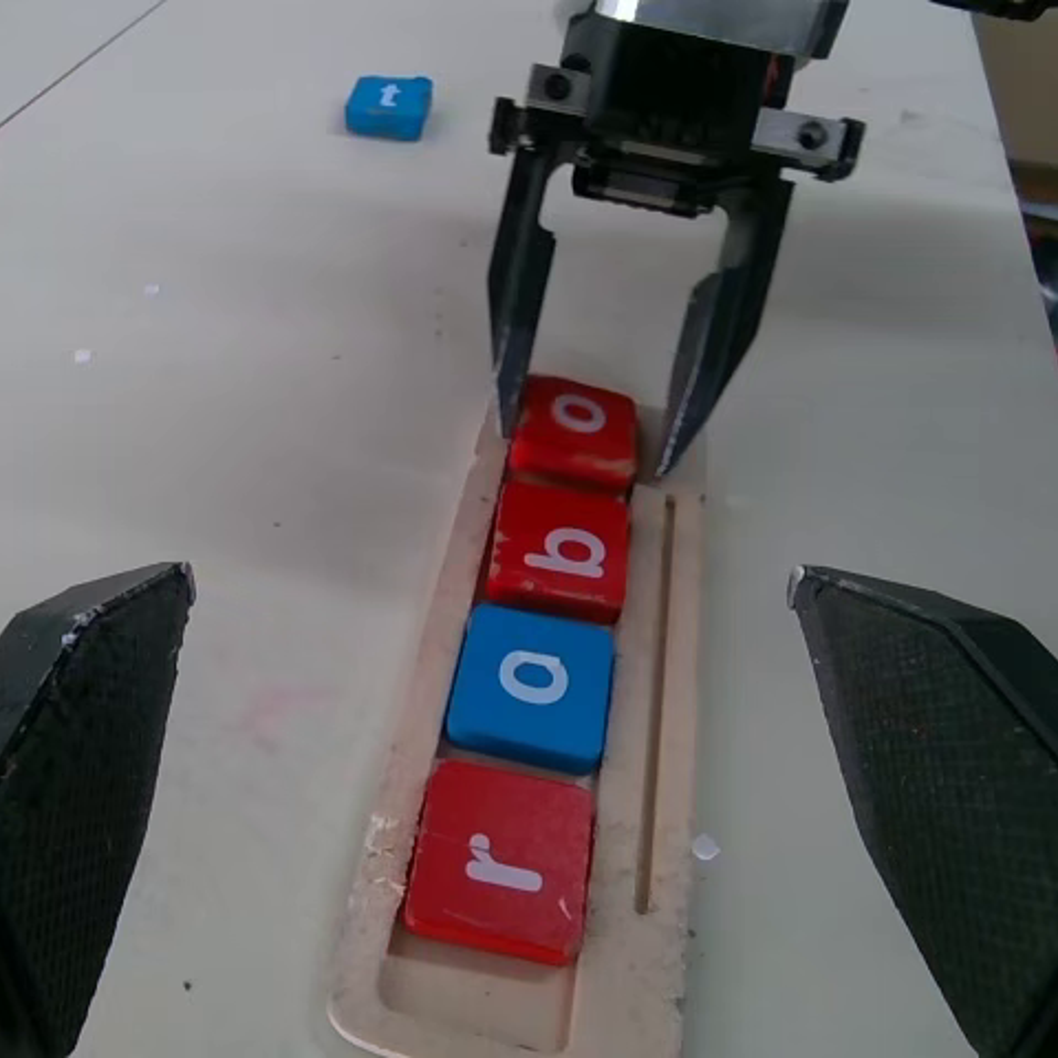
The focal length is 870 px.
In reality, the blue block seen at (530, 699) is 31 millimetres wide.
